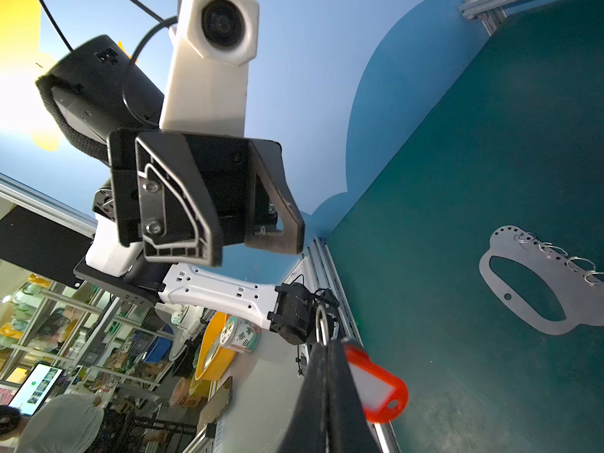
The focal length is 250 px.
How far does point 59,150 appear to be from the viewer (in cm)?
63.3

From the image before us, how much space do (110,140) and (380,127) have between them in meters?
0.638

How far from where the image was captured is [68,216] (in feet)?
2.218

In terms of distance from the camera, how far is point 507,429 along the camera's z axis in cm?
26.2

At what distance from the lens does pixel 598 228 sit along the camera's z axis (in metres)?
0.260

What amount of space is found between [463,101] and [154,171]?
655mm

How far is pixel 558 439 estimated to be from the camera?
0.230 metres

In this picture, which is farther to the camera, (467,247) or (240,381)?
(240,381)

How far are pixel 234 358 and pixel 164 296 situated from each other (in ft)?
1.744

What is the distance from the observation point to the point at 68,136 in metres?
0.215

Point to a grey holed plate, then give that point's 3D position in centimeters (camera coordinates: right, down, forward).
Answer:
(583,302), at (29.7, 7.6, 24.8)

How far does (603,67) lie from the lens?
1.052 feet

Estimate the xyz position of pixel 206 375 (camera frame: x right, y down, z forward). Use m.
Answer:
(-0.293, 0.435, 0.867)

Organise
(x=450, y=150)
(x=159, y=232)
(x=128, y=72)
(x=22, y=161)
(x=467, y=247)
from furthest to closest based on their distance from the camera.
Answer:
1. (x=22, y=161)
2. (x=450, y=150)
3. (x=467, y=247)
4. (x=128, y=72)
5. (x=159, y=232)

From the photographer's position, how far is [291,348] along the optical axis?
64.2cm

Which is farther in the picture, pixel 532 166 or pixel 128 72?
pixel 532 166

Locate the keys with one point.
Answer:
(377, 388)

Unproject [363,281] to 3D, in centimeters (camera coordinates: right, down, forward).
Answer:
(13.6, 10.9, 54.5)

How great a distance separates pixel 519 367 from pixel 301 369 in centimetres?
40.8
